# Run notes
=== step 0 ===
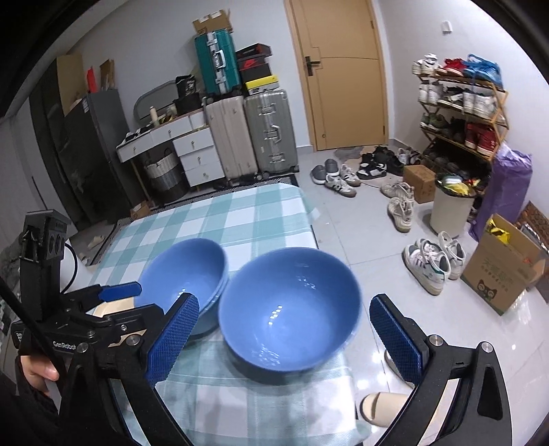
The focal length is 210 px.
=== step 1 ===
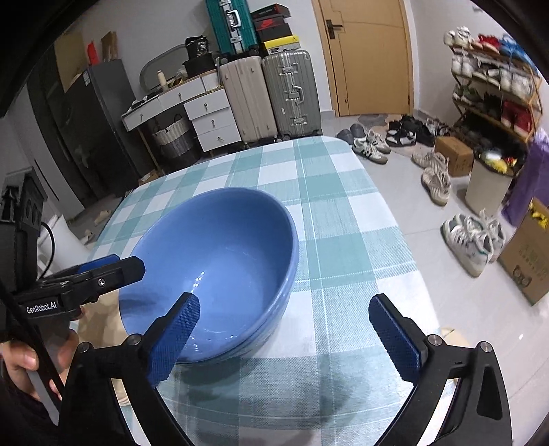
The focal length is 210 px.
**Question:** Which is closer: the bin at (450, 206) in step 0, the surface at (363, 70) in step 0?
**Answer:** The bin at (450, 206) in step 0.

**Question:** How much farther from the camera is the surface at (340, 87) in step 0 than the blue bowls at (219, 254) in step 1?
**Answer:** 1.66 meters.

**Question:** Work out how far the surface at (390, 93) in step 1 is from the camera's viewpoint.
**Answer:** 1.80 meters.

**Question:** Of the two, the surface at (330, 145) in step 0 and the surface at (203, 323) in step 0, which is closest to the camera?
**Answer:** The surface at (203, 323) in step 0.

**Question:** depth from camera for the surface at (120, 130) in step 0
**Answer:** 1.66 meters.

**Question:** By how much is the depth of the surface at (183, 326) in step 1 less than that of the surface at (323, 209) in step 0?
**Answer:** 1.35 meters.

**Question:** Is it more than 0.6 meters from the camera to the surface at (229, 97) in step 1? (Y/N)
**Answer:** Y.

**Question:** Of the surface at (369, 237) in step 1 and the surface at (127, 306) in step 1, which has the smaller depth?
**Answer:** The surface at (127, 306) in step 1.

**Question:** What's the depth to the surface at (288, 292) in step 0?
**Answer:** 0.33 meters.

